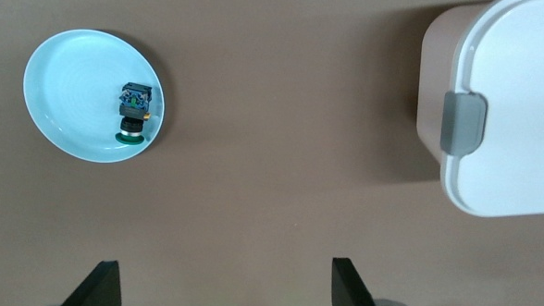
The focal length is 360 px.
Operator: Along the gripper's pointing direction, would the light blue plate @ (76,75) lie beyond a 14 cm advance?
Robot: yes
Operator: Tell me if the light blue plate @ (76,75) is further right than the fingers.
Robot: no
